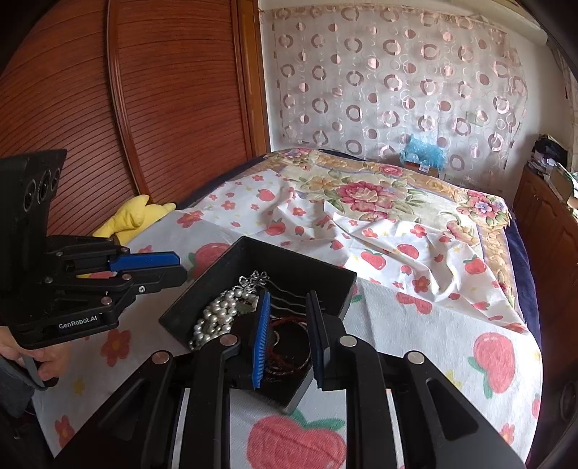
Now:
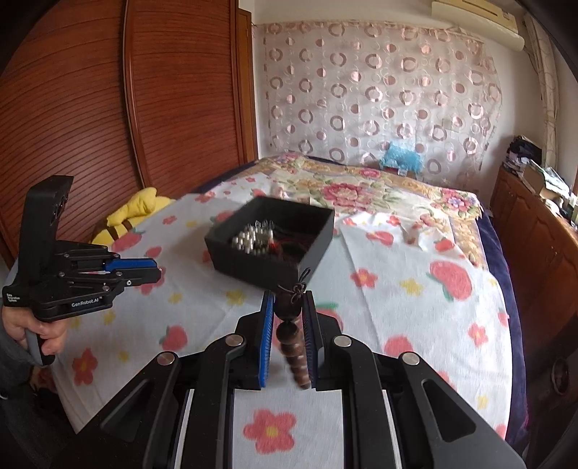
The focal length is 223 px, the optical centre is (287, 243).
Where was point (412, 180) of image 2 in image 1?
[436, 180]
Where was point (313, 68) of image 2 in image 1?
[326, 54]
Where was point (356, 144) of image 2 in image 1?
[375, 136]
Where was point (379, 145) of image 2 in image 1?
[399, 138]
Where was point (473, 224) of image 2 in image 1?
[502, 234]
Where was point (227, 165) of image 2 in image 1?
[234, 161]
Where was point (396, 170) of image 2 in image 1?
[417, 165]
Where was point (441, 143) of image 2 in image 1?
[465, 138]
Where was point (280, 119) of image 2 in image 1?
[293, 109]
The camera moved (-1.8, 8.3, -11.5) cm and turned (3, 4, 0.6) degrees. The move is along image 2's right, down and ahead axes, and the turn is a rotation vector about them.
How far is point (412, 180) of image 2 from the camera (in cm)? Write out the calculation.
Match in image 1: (436, 180)
Lens distortion: too large to triangulate
Estimated depth: about 117.4 cm
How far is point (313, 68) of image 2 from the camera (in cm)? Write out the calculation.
Match in image 1: (326, 54)
Lens distortion: too large to triangulate
Estimated depth: about 157.8 cm
